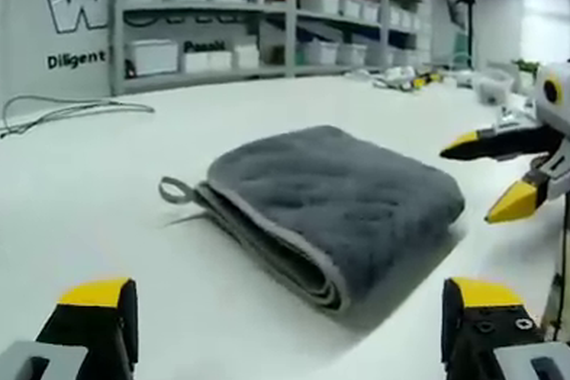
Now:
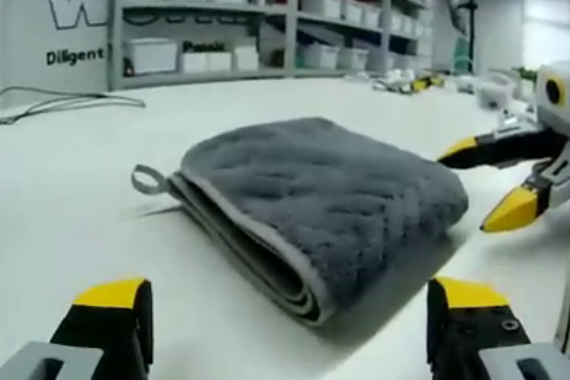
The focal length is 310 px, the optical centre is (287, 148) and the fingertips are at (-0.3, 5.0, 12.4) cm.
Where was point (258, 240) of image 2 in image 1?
[287, 244]
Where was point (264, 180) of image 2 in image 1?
[287, 191]
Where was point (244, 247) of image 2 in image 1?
[271, 250]
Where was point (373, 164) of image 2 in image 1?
[380, 173]
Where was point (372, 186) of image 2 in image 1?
[380, 194]
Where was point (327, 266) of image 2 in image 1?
[346, 264]
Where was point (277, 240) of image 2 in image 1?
[303, 244]
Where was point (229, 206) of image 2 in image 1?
[258, 215]
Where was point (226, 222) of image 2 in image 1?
[255, 229]
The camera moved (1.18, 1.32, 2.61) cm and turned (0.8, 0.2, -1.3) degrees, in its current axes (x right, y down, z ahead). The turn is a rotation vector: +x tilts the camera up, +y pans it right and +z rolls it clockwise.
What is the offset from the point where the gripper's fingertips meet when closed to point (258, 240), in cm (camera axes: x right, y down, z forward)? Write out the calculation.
In image 1: (287, 244)
Lens distortion: small
With the camera's turn undone = (287, 244) rotated by (-0.8, -0.2, 1.3) degrees = (284, 249)
Disparity in x = 284 − 258 = 26 px
Pixels from centre = 284 − 287 = -3 px
Depth = (focal length × move right − pixels from centre × move ahead) ÷ disparity = (310 × 1.18 − (-3) × 2.61) ÷ 26 = (365.8 − (-7.83)) ÷ 26 = 373.63 ÷ 26 = 14.4 cm
Right of the camera = (x − centre x) × depth ÷ focal length = (258 − 287) × 14.4 ÷ 310 = -1.3 cm
Down from the camera = (y − centre y) × depth ÷ focal length = (240 − 148) × 14.4 ÷ 310 = 4.3 cm
Offset = (right, down, depth) − fingertips = (-1.3, 4.3, 14.4) − (-0.3, 5.0, 12.4) = (-1.0, -0.7, 2.0) cm
Between the fingers? no
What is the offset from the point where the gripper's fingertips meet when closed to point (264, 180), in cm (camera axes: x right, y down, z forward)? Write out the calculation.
In image 1: (287, 191)
Lens distortion: small
With the camera's turn undone = (287, 191) rotated by (-0.8, -0.2, 1.3) degrees = (285, 195)
Disparity in x = 285 − 264 = 21 px
Pixels from centre = 285 − 287 = -2 px
Depth = (focal length × move right − pixels from centre × move ahead) ÷ disparity = (310 × 1.18 − (-2) × 2.61) ÷ 21 = (365.8 − (-5.22)) ÷ 21 = 371.02 ÷ 21 = 17.7 cm
Right of the camera = (x − centre x) × depth ÷ focal length = (264 − 287) × 17.7 ÷ 310 = -1.3 cm
Down from the camera = (y − centre y) × depth ÷ focal length = (180 − 148) × 17.7 ÷ 310 = 1.8 cm
Offset = (right, down, depth) − fingertips = (-1.3, 1.8, 17.7) − (-0.3, 5.0, 12.4) = (-1.0, -3.2, 5.3) cm
Between the fingers? no
